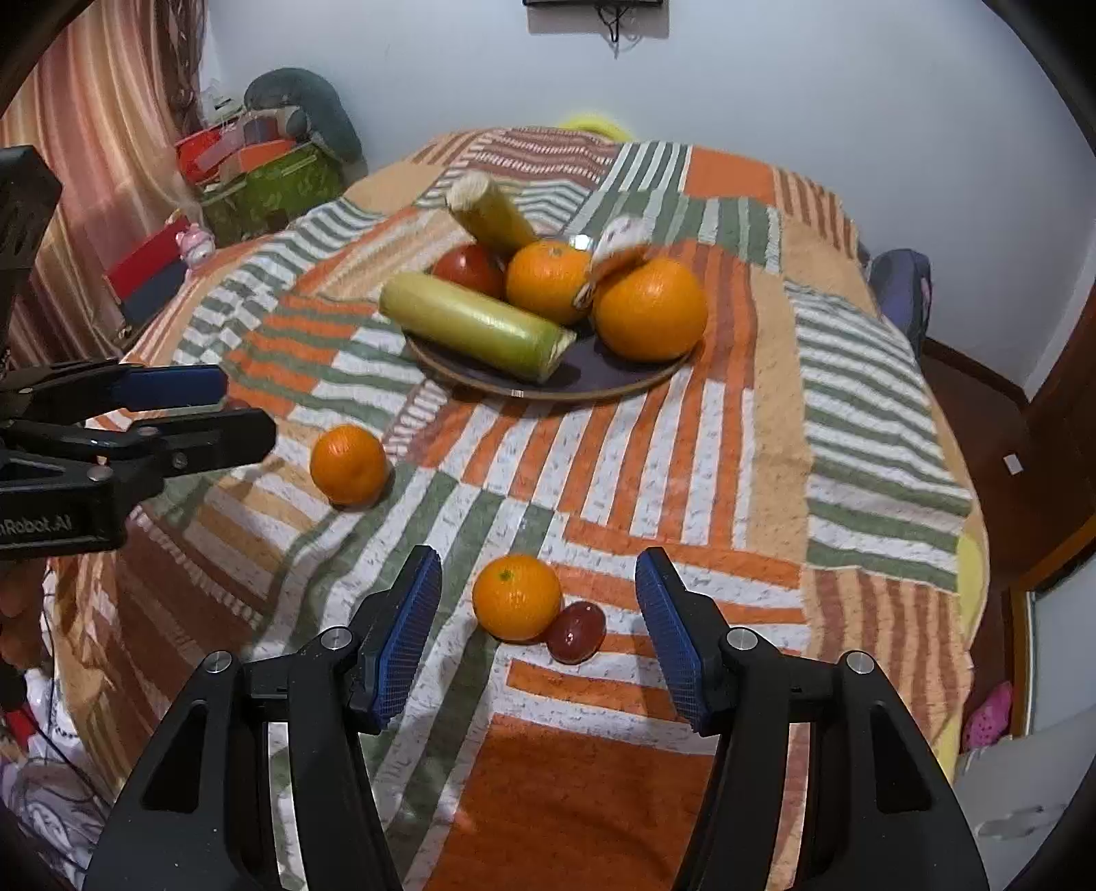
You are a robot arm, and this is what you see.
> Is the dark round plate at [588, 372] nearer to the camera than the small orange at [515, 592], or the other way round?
the small orange
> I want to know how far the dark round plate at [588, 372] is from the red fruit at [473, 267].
96 mm
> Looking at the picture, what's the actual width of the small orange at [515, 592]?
32 mm
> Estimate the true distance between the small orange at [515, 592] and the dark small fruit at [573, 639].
27 mm
